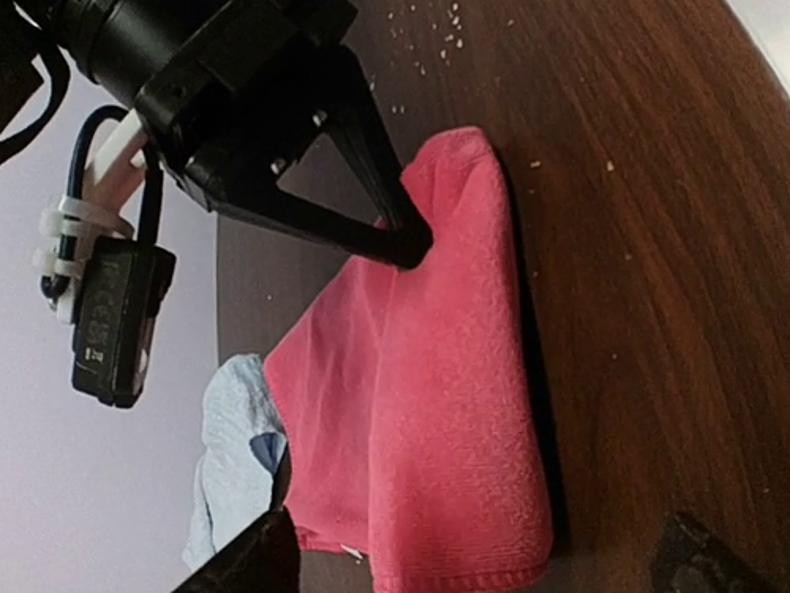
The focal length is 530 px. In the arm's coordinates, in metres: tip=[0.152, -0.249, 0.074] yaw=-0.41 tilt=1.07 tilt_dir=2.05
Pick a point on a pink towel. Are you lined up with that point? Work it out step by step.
Pink towel: pixel (398, 381)
Going straight down, the gripper lands at: (664, 492)
Gap right in the image ≈ -0.075 m
Gap up in the image ≈ 0.029 m
Image right, in the arm's axes = (cos(yaw), sin(yaw)) = (cos(-0.41), sin(-0.41)) = (0.917, -0.399)
Image up, in the arm's axes = (-sin(yaw), cos(yaw)) = (0.399, 0.917)
Move = gap right × image right + gap up × image up = -0.075 × (0.917, -0.399) + 0.029 × (0.399, 0.917) = (-0.057, 0.057) m
Goal = tip + move = (0.152, -0.249) + (-0.057, 0.057) = (0.095, -0.192) m
Distance to move = √((-0.057)² + 0.057²) = 0.081 m
Lined up (within 0.02 m)? 0.081 ≥ 0.02, so no
